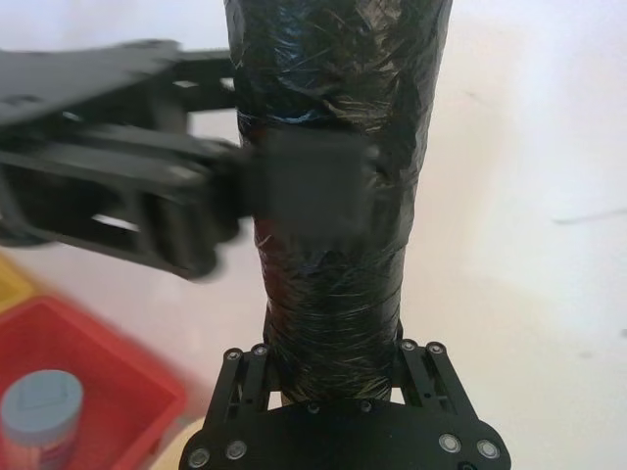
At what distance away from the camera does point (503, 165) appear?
20.8cm

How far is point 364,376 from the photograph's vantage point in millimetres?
134

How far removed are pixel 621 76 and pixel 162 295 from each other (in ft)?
1.084

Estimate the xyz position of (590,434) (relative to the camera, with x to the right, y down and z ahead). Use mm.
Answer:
(182, 130, 249)

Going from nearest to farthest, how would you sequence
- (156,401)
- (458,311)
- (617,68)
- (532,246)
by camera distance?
(617,68) < (532,246) < (458,311) < (156,401)

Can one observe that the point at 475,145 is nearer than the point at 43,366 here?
Yes

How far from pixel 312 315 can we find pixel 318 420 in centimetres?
3.0

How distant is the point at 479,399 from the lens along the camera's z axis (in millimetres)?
267

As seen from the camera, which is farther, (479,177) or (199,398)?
(199,398)

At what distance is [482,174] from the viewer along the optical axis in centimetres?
21.3

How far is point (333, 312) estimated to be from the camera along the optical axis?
0.382ft

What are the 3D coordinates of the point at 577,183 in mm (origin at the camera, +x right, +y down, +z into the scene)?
(139, -27, 199)

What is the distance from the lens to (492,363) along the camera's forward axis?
254 mm

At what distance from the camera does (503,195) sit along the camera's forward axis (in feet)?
0.701

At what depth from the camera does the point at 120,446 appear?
34.1cm

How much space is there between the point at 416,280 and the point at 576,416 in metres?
0.137

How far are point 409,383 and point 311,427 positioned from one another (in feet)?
0.154

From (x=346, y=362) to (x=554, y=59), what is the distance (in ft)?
0.565

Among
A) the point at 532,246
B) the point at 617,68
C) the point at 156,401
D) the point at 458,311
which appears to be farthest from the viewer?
the point at 156,401

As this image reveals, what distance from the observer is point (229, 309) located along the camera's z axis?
304mm

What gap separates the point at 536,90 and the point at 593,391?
0.188 m

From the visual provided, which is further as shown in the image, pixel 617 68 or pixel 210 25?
pixel 210 25

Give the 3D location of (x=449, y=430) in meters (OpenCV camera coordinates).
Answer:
(0.037, 0.052, 0.103)
